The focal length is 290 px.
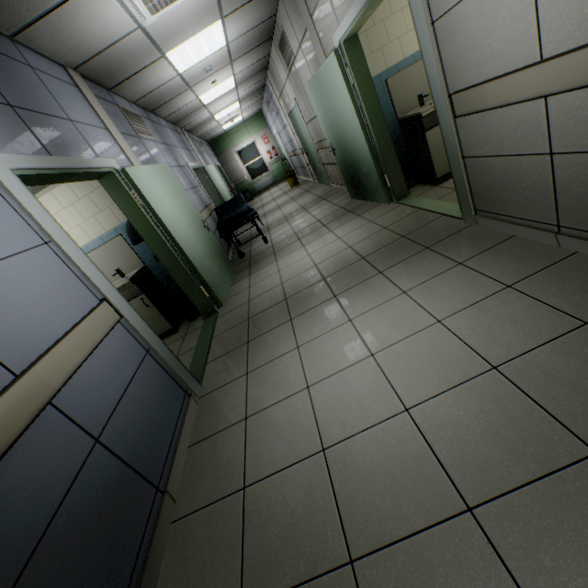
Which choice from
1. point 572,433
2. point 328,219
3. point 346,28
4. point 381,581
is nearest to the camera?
point 381,581

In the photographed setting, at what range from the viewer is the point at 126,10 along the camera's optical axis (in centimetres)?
310

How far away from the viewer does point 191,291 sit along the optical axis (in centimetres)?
392

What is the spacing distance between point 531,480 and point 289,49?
681 cm

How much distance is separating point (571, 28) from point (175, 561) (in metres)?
3.22

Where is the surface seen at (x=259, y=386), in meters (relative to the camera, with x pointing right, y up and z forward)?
(-0.27, -0.73, 2.33)

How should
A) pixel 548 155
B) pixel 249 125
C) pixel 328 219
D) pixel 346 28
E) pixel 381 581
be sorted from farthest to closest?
pixel 249 125 > pixel 328 219 > pixel 346 28 > pixel 548 155 > pixel 381 581

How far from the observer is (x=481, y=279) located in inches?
83.4

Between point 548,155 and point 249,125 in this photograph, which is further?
point 249,125

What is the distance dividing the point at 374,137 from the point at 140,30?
3117 mm

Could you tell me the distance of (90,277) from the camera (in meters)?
2.05

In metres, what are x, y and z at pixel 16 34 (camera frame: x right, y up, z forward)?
(-2.48, 2.32, 2.63)

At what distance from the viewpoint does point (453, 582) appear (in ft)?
3.22

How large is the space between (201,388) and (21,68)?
325 cm

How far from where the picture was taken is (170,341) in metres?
4.09

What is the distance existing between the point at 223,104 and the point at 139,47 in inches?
228

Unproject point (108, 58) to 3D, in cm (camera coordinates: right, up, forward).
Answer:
(-232, 295, 368)

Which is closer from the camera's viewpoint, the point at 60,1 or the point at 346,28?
the point at 60,1

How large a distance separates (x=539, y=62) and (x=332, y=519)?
2.48 meters

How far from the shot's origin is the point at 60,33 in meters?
2.88

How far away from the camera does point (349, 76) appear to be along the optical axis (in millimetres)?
3621

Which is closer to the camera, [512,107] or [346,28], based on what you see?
[512,107]

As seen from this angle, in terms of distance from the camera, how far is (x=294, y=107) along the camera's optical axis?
7.38 metres
